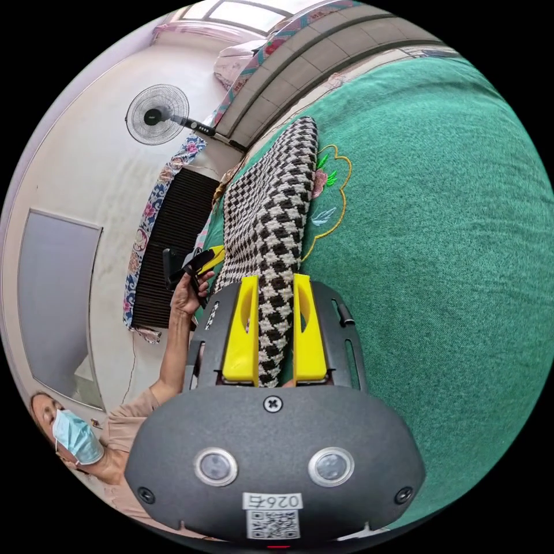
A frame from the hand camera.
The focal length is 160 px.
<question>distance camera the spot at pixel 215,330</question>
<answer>75 mm</answer>
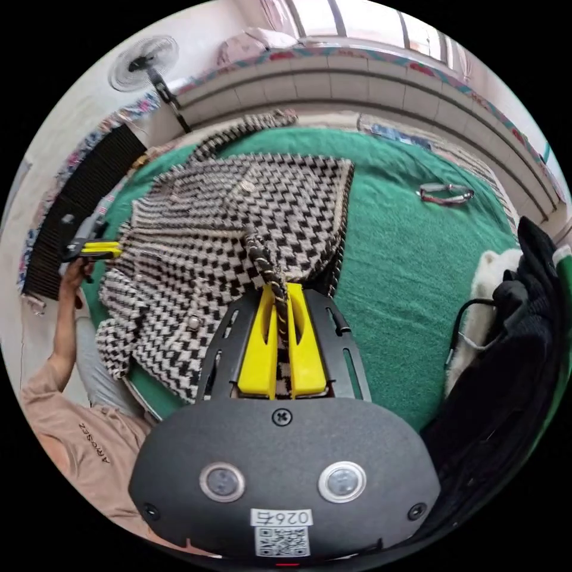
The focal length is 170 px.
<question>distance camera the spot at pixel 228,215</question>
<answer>259 mm</answer>
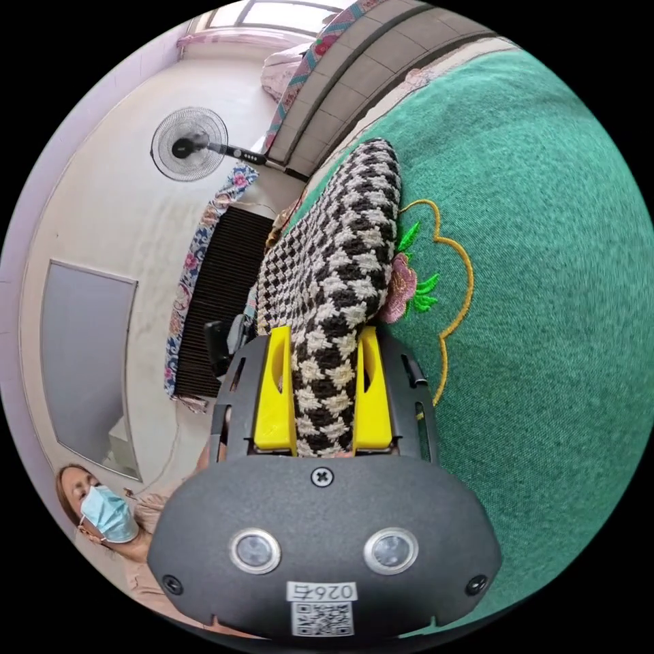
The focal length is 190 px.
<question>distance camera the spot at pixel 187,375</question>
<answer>1030 mm</answer>
